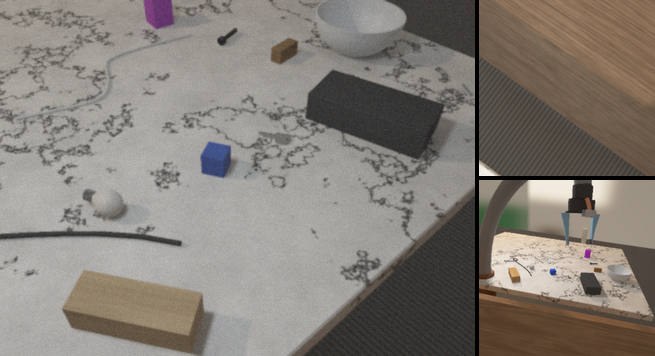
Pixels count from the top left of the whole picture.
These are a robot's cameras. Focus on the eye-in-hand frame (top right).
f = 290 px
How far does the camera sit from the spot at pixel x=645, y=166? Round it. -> 110 cm
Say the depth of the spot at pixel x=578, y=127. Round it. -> 120 cm
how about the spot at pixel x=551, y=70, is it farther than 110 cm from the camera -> no
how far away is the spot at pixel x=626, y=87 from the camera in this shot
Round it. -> 65 cm
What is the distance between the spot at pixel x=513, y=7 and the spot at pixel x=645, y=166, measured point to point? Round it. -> 77 cm
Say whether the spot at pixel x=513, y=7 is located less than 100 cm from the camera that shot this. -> yes
